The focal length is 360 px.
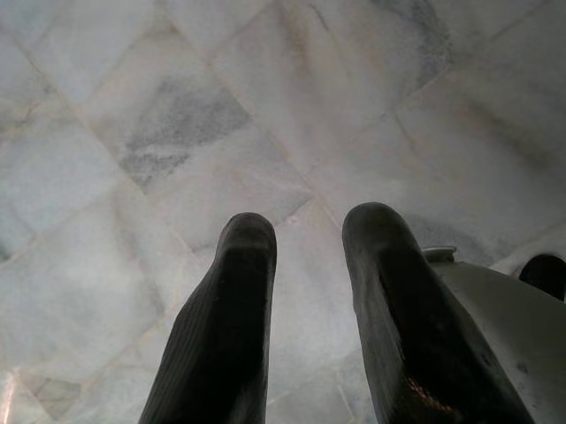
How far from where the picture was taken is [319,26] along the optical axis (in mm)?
630

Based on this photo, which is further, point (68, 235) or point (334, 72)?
point (68, 235)

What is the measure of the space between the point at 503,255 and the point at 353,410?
389 mm

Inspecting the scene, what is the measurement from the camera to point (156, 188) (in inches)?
26.88

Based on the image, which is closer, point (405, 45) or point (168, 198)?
point (405, 45)

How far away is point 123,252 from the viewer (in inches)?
27.55

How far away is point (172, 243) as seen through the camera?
0.686m

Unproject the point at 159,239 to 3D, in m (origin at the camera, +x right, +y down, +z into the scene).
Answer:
(-0.245, 0.054, 0.689)

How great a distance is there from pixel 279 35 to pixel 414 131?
292 millimetres

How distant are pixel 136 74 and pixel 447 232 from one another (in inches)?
25.11

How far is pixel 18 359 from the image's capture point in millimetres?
745

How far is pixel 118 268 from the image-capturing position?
2.309ft

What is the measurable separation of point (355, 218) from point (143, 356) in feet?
2.428

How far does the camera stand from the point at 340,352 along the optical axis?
65.9 centimetres

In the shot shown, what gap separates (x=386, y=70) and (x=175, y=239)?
491mm

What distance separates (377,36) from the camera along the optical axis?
620mm

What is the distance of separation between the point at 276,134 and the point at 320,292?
298 mm

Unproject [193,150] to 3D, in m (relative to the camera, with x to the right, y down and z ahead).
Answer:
(-0.175, -0.114, 0.669)

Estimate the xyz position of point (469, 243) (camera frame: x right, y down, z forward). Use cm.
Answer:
(31.6, 5.5, 62.3)

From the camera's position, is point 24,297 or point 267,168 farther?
point 24,297

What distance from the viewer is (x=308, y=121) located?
64.0 cm
